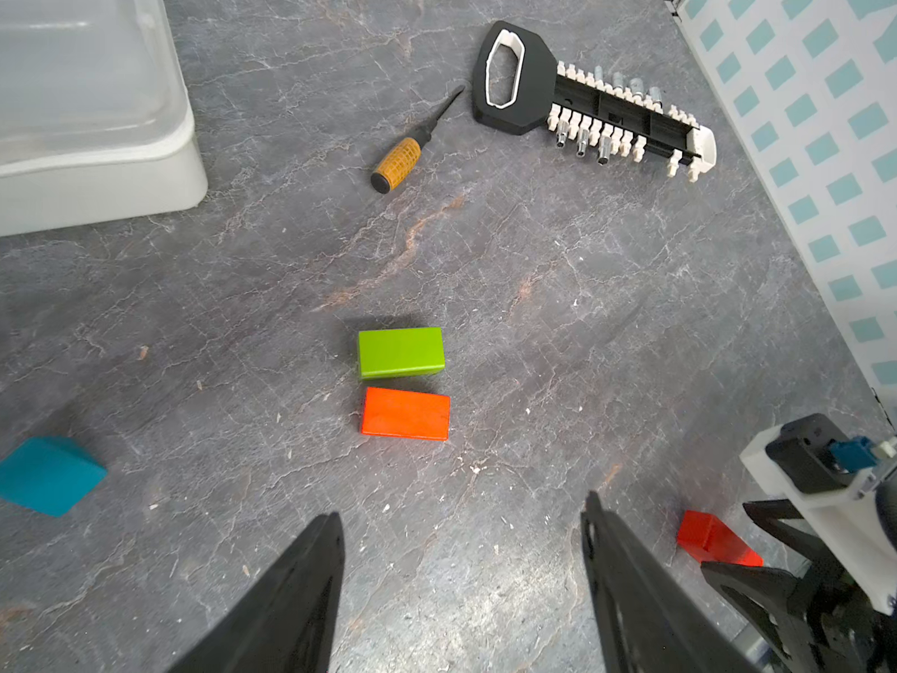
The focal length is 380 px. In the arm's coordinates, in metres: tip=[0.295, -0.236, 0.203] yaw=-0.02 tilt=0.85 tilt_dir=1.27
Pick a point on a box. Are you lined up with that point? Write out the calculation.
Box: pixel (32, 146)
Spot straight below the gripper: (376, 494)
Error right in the picture ≈ -0.188 m
Error up in the picture ≈ 0.155 m
Picture right, in the arm's axes = (cos(yaw), sin(yaw)) = (cos(-0.02), sin(-0.02)) = (1.000, -0.020)
Picture up, in the arm's axes = (-sin(yaw), cos(yaw)) = (0.020, 1.000)
Move = error right × picture right + error up × picture up = -0.188 × (1.000, -0.020) + 0.155 × (0.020, 1.000) = (-0.185, 0.159) m
Target = tip + move = (0.295, -0.236) + (-0.185, 0.159) = (0.110, -0.077) m
Distance to move = √((-0.185)² + 0.159²) = 0.244 m
Lined up (within 0.02 m)? 0.244 ≥ 0.02, so no
